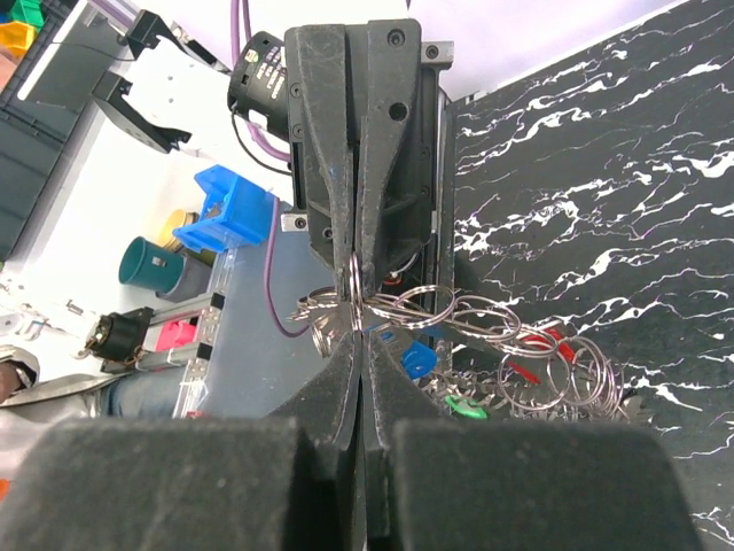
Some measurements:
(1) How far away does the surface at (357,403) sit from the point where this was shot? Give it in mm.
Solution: Approx. 87 millimetres.
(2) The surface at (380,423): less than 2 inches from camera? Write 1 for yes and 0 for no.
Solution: 0
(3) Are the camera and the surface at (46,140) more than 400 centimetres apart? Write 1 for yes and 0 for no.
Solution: 0
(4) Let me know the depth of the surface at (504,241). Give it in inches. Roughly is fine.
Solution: Approx. 22 inches.
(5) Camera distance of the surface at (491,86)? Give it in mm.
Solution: Approx. 685 millimetres.
